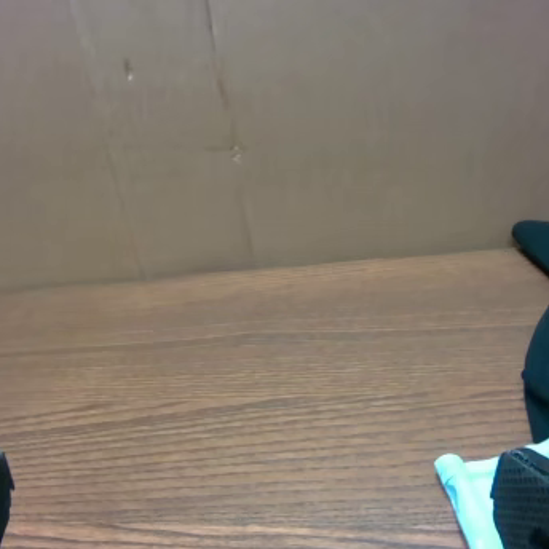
The distance separating the white garment at (466, 477) from the fingertips is 0.256 metres.
